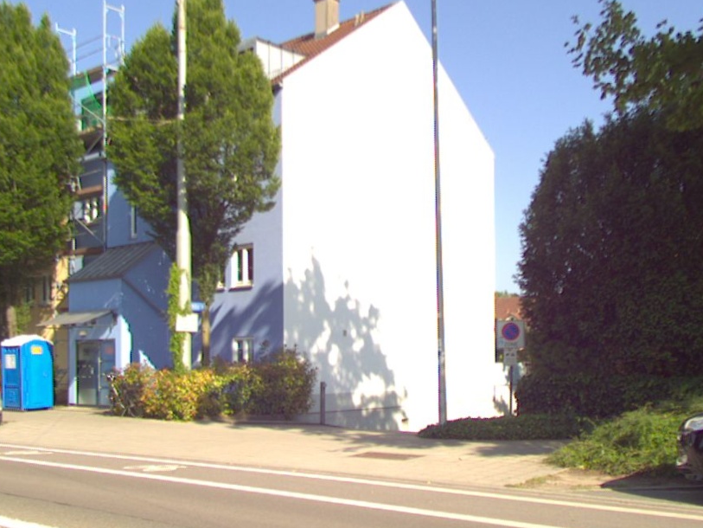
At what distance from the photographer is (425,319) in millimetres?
30032

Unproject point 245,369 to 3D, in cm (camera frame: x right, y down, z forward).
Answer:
(-278, 267, 2240)

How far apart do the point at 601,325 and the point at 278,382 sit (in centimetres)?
991

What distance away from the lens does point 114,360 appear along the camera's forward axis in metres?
25.4

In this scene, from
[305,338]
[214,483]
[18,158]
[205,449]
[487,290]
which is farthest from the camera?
[487,290]

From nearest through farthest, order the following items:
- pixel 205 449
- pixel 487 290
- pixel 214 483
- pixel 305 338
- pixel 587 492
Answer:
1. pixel 587 492
2. pixel 214 483
3. pixel 205 449
4. pixel 305 338
5. pixel 487 290

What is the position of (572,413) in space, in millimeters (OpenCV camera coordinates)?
(4242, 2787, 16485)

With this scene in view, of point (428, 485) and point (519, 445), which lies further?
point (519, 445)

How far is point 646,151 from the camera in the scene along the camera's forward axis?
1659cm

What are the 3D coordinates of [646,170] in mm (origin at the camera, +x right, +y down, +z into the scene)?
(5557, -1671, 16602)

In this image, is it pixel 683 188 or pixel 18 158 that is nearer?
pixel 683 188

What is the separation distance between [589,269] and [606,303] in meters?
0.70

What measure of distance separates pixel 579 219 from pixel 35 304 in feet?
79.2

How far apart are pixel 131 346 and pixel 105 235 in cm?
472

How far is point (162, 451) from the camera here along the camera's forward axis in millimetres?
16203

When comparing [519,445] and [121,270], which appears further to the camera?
[121,270]

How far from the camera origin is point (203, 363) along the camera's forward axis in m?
22.3

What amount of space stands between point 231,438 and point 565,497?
9905 mm

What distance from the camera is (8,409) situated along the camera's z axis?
26012mm

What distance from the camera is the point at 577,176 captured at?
1708 centimetres

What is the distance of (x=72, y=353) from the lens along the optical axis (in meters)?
27.0

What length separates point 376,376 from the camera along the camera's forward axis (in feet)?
90.9

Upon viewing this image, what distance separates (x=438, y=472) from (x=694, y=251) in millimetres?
6614
